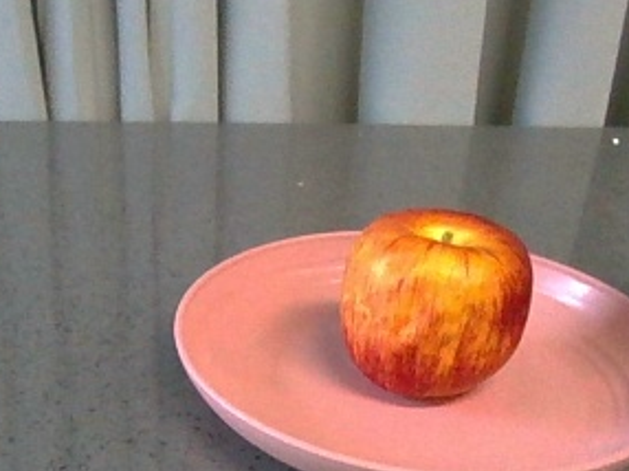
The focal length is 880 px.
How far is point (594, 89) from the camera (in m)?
0.701
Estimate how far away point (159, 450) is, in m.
0.316
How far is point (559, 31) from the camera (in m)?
0.681
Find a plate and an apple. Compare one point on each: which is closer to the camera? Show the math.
Plate: at (592, 390), depth ≈ 33.8 cm
Apple: at (436, 291), depth ≈ 30.0 cm
Depths: 30.0 < 33.8
Answer: apple
